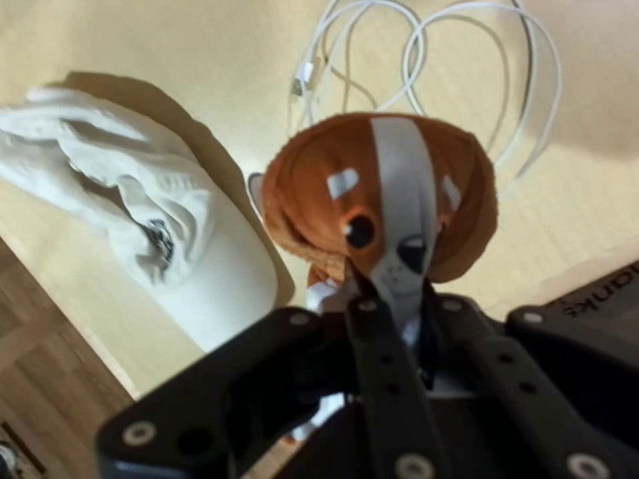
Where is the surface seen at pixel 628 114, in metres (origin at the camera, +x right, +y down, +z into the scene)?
(0.209, -0.085, 0.343)

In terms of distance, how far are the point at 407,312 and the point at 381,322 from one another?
1.8cm

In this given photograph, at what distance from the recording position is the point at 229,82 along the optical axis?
0.386 metres

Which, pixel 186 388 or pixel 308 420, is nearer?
pixel 186 388

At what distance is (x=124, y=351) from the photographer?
49.4cm

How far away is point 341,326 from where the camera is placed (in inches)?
5.02

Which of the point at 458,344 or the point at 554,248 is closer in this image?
the point at 458,344

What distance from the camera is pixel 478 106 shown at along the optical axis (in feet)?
1.177

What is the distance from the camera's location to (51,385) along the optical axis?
1635 millimetres

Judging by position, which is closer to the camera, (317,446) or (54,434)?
(317,446)

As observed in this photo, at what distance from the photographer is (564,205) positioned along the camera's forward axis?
0.369 meters

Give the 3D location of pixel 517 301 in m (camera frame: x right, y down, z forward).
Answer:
(0.158, 0.050, 0.399)

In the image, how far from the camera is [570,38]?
1.099 ft

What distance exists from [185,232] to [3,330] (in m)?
1.582

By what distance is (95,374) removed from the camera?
1.579 m

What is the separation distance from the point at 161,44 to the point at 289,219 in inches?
12.05

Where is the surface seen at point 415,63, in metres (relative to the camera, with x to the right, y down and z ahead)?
(0.069, -0.127, 0.357)

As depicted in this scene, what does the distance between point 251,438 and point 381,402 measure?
0.033 m

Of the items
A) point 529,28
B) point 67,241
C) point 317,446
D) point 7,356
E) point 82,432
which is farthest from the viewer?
point 82,432

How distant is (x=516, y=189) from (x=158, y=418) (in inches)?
13.47

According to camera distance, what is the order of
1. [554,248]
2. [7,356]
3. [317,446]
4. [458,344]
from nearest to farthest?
[317,446] → [458,344] → [554,248] → [7,356]

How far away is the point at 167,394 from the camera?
92 millimetres

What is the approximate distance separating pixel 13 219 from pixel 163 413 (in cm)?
47.2
